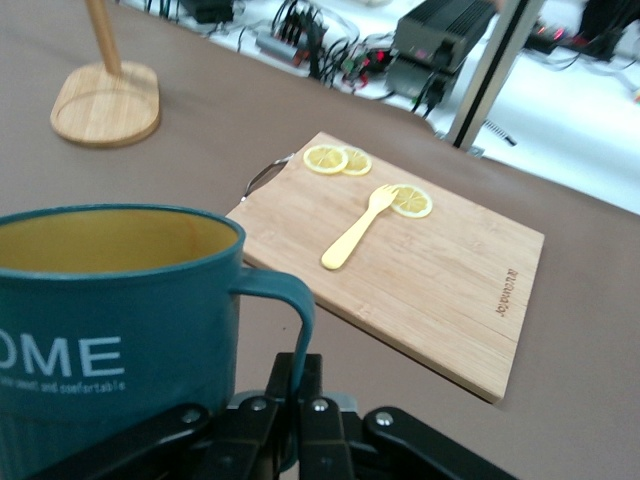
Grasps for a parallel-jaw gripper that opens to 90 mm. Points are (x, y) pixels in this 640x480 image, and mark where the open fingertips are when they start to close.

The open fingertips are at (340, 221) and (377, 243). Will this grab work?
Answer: Yes

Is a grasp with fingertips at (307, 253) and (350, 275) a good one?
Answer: No

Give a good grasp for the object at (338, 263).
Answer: [[336, 218], [382, 243]]

